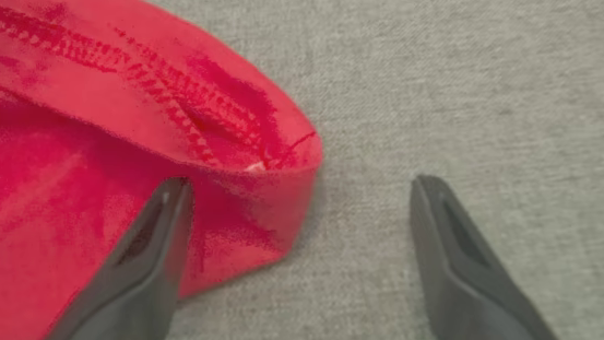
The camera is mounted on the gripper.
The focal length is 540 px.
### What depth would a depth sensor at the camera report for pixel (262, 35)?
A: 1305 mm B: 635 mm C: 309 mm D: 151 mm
D

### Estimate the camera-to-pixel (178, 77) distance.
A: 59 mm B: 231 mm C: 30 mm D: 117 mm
D

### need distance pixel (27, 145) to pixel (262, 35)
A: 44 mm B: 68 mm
B

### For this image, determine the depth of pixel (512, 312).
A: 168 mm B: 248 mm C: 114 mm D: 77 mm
D

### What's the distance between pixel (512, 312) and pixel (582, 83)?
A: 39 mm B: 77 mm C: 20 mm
B

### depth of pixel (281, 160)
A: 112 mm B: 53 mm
A

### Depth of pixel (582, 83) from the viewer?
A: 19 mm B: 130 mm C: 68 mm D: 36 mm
B

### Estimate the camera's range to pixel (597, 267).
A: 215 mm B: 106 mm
B

